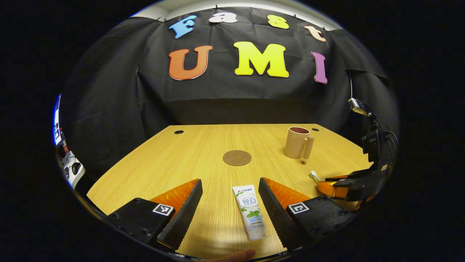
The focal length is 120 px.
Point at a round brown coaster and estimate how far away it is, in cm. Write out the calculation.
Pixel: (237, 158)
Edges: (222, 158), (251, 158)
Apparent size = 251 - 222 = 29 px
Real size: about 8.8 cm
Distance = focal length * real size / apparent size = 120 * 8.8 / 29 = 36.4 cm
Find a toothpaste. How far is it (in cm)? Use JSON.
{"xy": [250, 212], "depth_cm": 15.5}
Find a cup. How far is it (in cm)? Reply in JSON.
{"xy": [298, 142], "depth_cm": 29.7}
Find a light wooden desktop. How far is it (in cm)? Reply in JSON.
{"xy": [174, 160], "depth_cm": 32.3}
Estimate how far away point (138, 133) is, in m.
0.553
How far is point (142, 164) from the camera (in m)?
0.281
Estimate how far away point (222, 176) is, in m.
0.266
